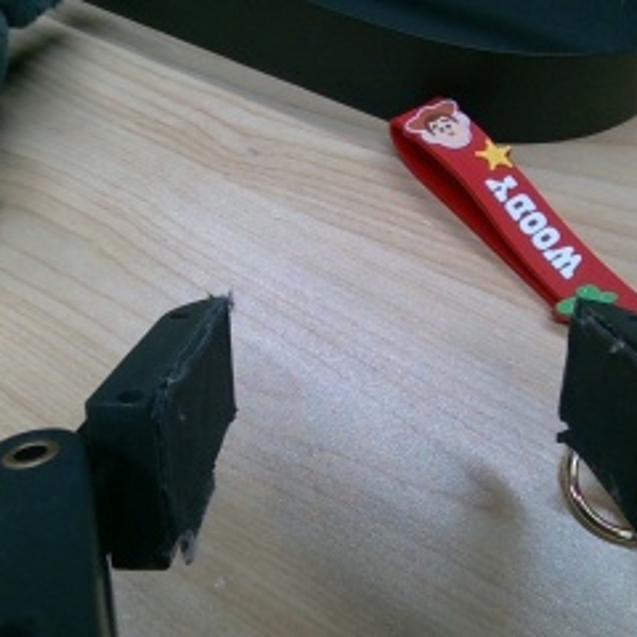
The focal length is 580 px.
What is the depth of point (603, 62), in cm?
15.8
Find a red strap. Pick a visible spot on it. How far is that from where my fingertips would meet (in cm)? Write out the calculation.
Where the fingertips would meet: at (397, 352), depth ≈ 11.2 cm
Red strap: at (457, 160), depth ≈ 15.2 cm
Forward = object depth − fingertip depth = 15.2 − 11.2 = 4.0 cm
Right of the fingertips ≈ 1.9 cm
Down from the fingertips ≈ -4.8 cm
Total distance = √(forward² + right² + down²) = √(4.0² + 1.9² + (-4.8)²) = 6.5 cm
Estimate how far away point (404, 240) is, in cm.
15.4
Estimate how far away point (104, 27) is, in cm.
20.4
